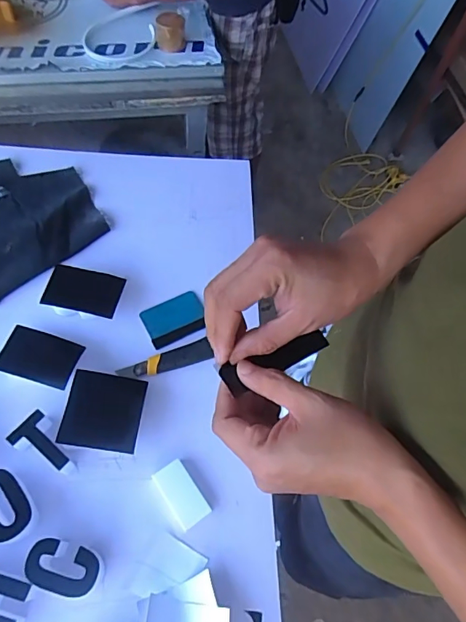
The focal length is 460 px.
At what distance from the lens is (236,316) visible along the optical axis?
0.331 meters

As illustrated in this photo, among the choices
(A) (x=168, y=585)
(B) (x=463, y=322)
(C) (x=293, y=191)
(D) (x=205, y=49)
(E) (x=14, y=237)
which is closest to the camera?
(B) (x=463, y=322)

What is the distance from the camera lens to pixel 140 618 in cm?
53.0

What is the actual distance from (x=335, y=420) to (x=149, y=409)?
16.04 inches

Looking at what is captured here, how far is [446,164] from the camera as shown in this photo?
1.254 ft

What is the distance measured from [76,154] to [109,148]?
83.5 centimetres

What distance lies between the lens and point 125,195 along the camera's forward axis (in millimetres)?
828

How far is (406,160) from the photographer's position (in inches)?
78.32

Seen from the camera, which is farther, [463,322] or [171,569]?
[171,569]

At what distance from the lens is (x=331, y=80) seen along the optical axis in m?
2.099

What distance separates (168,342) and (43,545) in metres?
0.311

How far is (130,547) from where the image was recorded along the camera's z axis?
0.578 metres

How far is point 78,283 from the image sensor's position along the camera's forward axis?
701 mm

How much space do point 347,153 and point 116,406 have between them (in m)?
1.718

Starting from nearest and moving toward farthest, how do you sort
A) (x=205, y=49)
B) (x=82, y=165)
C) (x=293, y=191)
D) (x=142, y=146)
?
1. (x=82, y=165)
2. (x=205, y=49)
3. (x=142, y=146)
4. (x=293, y=191)

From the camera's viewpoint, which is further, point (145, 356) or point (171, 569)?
point (145, 356)

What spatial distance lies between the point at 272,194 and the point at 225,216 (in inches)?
41.47

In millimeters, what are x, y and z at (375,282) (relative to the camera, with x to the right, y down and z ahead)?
(107, -22, 348)

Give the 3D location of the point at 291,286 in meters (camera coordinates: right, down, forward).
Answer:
(0.042, -0.018, 0.329)

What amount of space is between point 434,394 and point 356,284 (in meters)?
0.093

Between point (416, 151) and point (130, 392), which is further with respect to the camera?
point (416, 151)

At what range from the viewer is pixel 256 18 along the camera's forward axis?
1.089 m

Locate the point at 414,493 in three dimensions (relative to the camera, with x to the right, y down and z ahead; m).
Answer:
(0.118, 0.118, 0.299)
